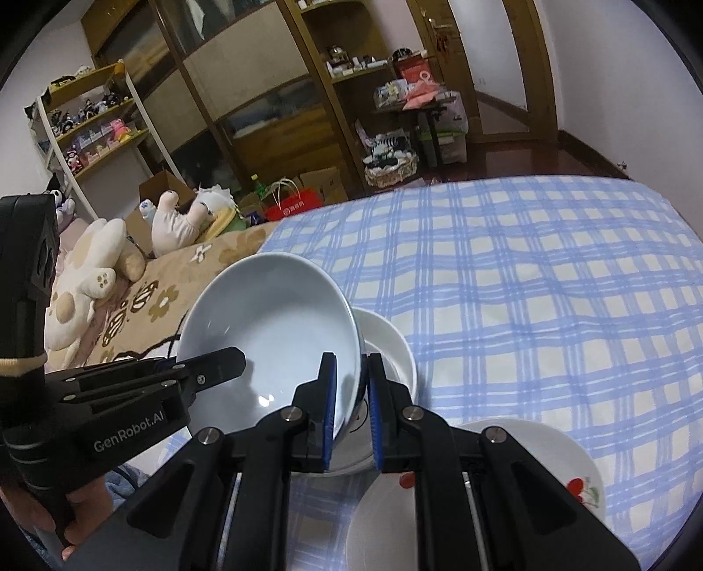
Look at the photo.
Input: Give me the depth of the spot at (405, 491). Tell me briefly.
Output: Estimated at 0.160 m.
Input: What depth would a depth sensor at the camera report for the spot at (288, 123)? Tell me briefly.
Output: 1.269 m.
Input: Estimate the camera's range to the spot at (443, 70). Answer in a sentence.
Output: I'd say 1.266 m.
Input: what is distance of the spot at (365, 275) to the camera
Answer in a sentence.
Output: It's about 0.361 m away.
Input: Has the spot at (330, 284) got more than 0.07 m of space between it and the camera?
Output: yep
